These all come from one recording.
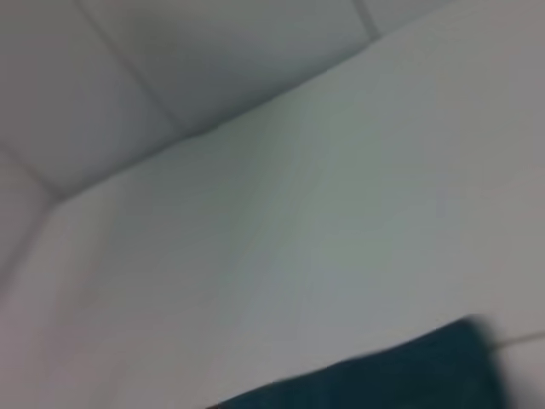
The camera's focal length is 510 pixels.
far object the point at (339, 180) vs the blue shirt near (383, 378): point at (339, 180)
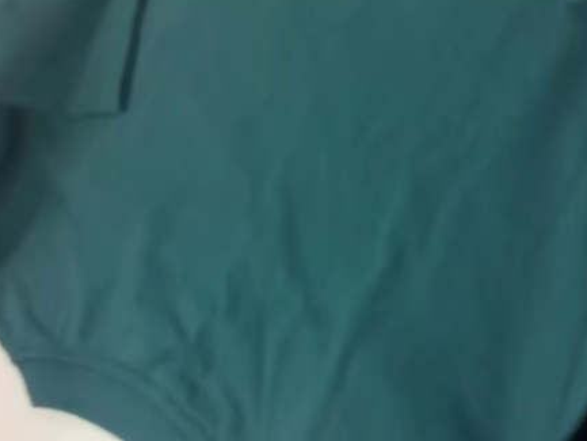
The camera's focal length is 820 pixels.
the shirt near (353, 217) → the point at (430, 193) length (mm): 32
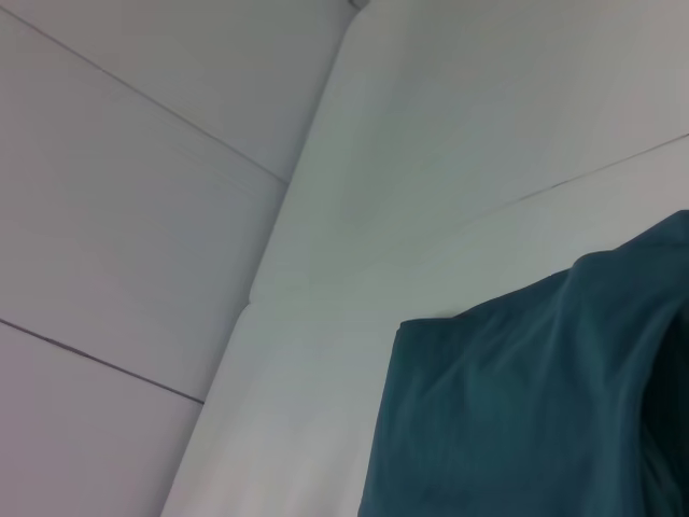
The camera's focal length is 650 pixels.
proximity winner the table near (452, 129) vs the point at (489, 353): point at (489, 353)
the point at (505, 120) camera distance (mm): 606
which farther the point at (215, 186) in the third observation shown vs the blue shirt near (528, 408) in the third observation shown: point at (215, 186) in the third observation shown
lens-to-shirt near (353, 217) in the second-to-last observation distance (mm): 295
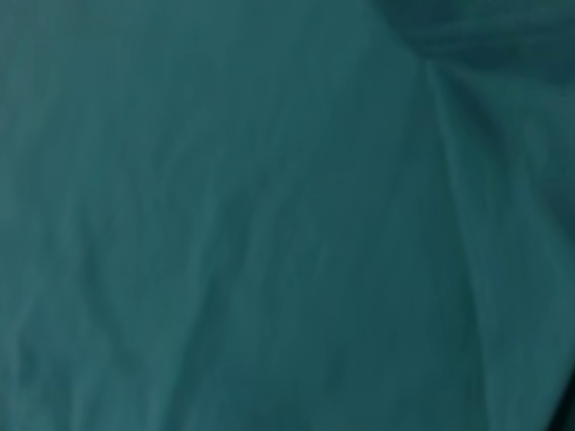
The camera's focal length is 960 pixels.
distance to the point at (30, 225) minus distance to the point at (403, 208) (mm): 90
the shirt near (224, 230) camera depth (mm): 287
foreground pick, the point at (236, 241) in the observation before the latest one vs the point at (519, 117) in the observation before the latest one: point at (519, 117) in the observation before the latest one
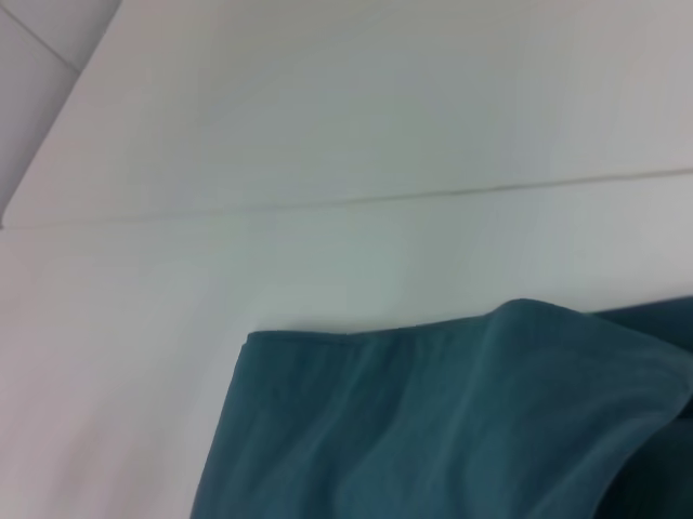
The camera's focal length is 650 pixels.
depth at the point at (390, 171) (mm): 432
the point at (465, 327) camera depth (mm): 344
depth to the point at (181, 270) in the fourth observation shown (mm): 292
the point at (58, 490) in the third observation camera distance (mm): 833
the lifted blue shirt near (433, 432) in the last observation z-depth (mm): 322
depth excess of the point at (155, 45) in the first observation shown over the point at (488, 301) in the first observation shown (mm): 492
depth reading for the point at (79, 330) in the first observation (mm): 675
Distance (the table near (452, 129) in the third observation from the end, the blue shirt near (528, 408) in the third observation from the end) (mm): 357
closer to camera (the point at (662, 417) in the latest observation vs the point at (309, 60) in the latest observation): point at (662, 417) in the latest observation
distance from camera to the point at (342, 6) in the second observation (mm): 323
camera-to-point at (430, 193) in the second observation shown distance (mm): 277
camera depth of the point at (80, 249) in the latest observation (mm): 589
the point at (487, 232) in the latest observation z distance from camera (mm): 366
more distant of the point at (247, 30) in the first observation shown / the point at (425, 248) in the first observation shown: point at (247, 30) in the first observation shown
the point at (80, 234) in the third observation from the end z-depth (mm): 892
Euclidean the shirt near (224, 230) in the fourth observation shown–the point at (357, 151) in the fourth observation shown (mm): 49
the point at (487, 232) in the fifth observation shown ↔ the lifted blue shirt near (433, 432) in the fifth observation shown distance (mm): 115
